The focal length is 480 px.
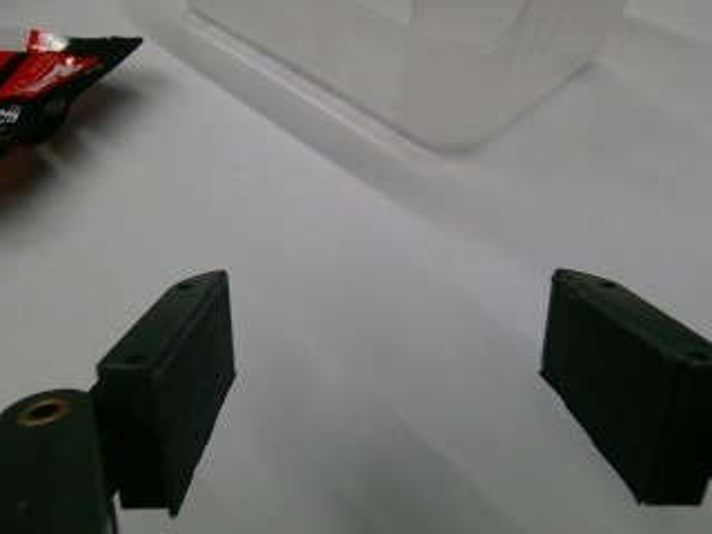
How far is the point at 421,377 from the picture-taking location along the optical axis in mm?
147

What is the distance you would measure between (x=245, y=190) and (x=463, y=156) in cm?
9.3

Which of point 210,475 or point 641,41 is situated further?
point 641,41

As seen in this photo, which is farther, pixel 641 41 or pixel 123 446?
pixel 641 41

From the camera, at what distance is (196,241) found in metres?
0.177

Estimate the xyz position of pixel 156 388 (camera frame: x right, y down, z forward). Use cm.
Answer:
(-2.7, 1.6, 6.3)

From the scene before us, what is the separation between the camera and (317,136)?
0.215 m

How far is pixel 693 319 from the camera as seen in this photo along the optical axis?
16.0cm

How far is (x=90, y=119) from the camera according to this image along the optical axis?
221 mm

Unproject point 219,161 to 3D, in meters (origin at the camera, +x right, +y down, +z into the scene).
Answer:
(-0.058, -0.045, 0.205)

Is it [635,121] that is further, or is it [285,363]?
[635,121]

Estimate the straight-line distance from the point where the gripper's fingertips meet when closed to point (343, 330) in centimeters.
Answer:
4.6

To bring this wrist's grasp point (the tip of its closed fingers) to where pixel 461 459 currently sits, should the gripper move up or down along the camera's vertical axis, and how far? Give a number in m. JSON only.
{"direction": "down", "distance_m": 0.044}

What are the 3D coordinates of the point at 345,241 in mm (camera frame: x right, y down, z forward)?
(-4, -9, 178)

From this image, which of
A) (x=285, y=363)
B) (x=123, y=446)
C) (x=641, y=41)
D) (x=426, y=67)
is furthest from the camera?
(x=641, y=41)

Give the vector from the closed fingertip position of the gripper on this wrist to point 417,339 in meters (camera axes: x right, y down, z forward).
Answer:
(0.013, 0.015, 0.042)

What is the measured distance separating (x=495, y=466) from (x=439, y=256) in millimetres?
72

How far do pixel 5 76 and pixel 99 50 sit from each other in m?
0.040

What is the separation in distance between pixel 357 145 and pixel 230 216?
0.065 meters

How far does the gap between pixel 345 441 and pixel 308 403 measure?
16 millimetres

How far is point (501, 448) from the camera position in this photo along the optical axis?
135mm

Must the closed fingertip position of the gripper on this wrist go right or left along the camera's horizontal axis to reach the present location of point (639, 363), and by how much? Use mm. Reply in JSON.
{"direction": "right", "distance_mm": 36}

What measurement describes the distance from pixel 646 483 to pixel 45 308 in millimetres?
172

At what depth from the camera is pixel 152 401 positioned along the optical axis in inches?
2.50

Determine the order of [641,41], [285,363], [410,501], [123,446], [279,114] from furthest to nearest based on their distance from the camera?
[641,41] → [279,114] → [285,363] → [410,501] → [123,446]

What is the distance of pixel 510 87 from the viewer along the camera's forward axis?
7.48 inches

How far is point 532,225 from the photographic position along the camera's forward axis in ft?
0.606
